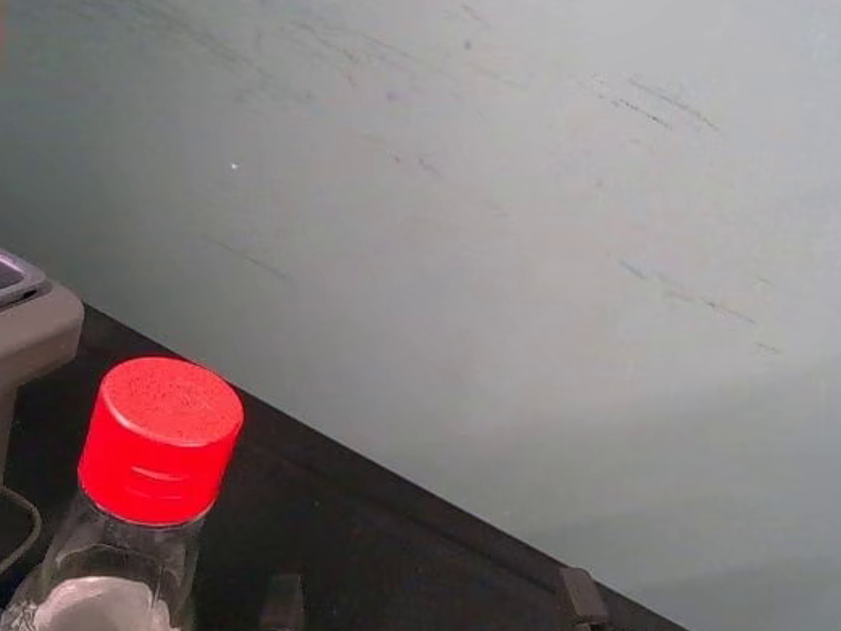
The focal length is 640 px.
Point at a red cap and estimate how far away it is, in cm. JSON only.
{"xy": [167, 420], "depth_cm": 12.1}
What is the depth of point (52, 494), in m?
0.306
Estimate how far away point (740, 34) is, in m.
0.524
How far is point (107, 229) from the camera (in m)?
0.751
